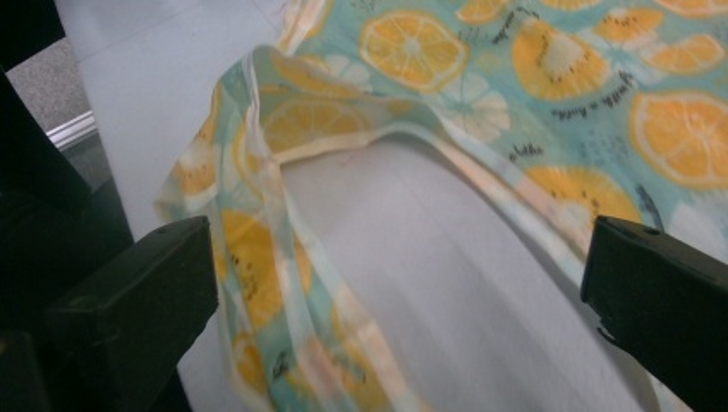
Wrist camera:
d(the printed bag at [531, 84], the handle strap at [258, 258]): 14.1 centimetres
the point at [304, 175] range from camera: 16.4 centimetres
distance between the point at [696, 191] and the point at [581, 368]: 8.3 centimetres
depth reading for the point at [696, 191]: 14.0 centimetres
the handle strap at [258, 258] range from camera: 13.5 centimetres
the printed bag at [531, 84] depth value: 17.0 centimetres
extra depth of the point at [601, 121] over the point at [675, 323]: 9.1 centimetres
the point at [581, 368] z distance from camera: 11.9 centimetres
